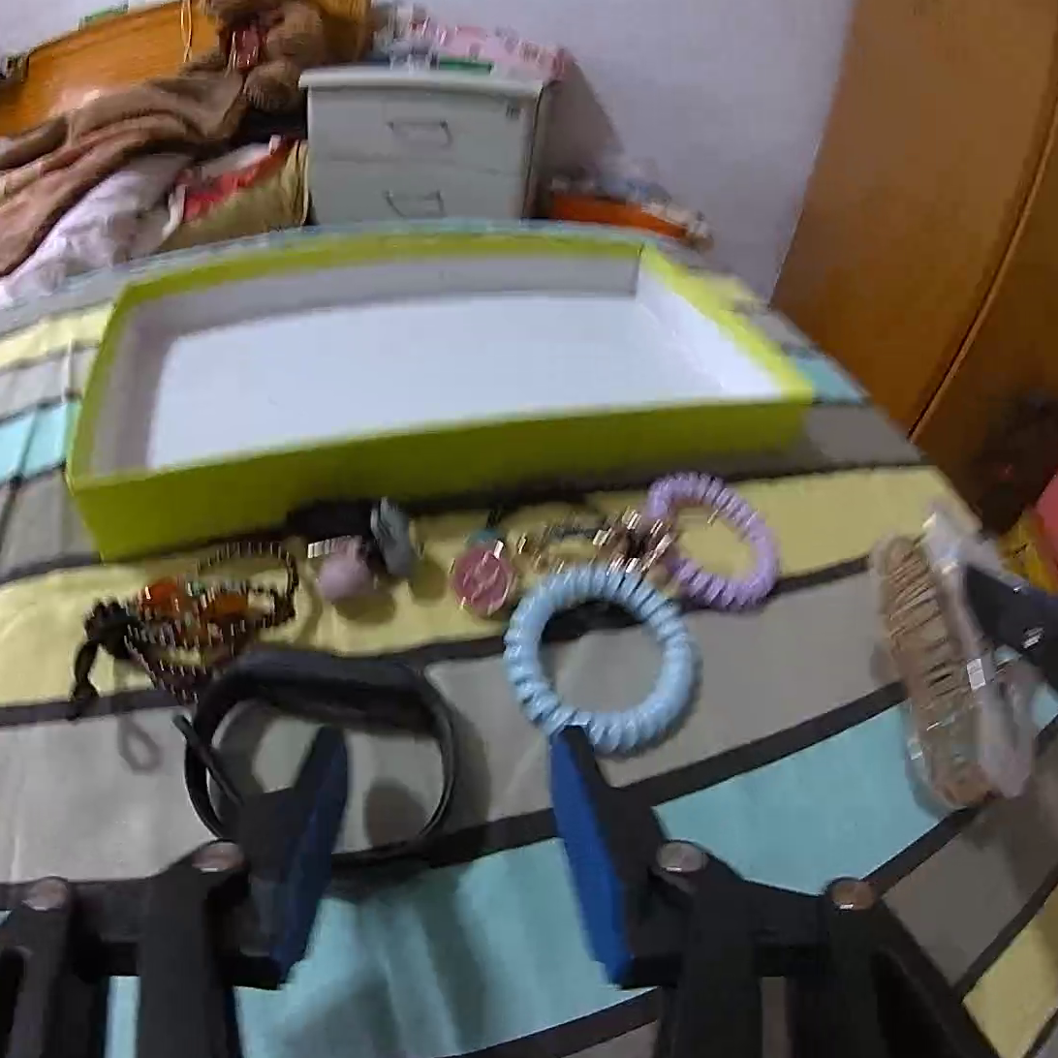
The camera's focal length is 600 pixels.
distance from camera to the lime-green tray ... 0.24m.
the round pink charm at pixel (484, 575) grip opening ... 0.02m.
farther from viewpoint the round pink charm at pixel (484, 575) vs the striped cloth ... The round pink charm.
